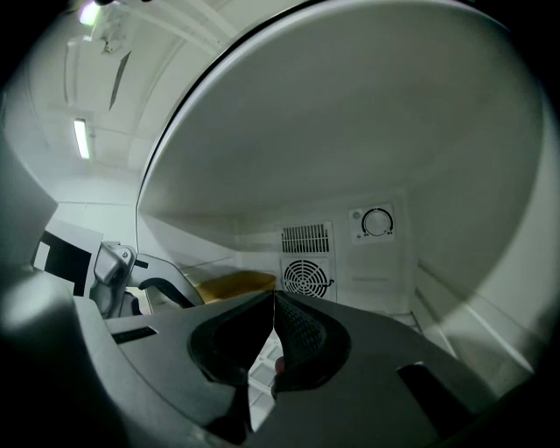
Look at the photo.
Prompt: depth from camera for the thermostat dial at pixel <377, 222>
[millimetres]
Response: 169 mm

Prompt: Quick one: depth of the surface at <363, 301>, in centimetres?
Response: 17.2 cm

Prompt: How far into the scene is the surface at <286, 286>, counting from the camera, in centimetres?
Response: 24.3 cm

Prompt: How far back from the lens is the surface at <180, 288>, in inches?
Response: 4.9 in

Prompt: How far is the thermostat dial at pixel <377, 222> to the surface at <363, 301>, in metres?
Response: 0.126 m

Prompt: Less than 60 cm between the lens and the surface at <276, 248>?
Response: yes

